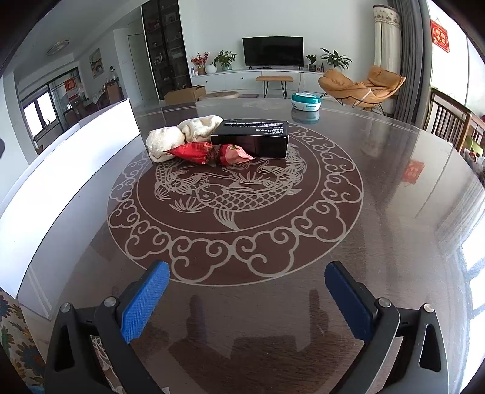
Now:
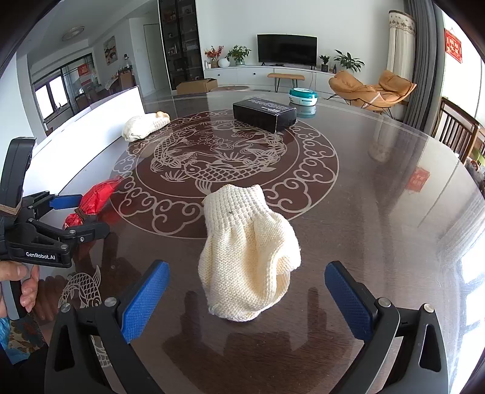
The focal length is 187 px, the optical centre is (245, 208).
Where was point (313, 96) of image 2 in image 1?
[316, 101]
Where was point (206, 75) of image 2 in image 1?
[194, 82]
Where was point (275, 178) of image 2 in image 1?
[304, 201]
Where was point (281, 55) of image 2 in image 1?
[267, 57]
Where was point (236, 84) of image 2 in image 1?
[225, 89]
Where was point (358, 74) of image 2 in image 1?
[346, 71]
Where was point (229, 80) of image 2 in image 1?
[216, 86]
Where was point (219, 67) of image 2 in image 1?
[206, 73]
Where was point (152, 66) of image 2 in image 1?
[138, 77]
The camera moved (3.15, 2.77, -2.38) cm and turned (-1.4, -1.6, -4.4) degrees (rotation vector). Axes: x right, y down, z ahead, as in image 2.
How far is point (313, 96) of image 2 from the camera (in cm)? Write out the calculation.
In image 1: (316, 101)
Lens distortion: too large to triangulate
Estimated depth ≈ 37.5 cm
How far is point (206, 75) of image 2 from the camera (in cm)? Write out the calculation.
In image 1: (194, 82)
Lens distortion: too large to triangulate
Estimated depth ≈ 249.6 cm
